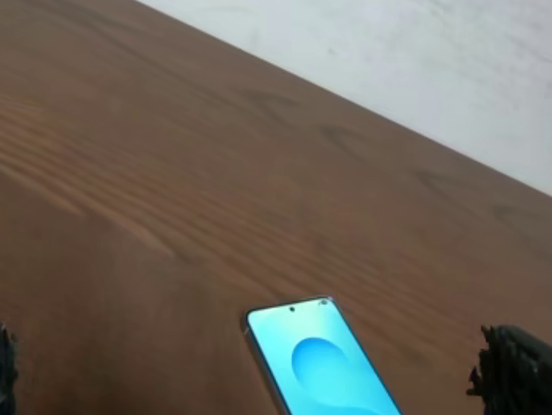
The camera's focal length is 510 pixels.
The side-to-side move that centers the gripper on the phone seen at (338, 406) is 5 cm to the right.
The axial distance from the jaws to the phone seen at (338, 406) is 12 cm.
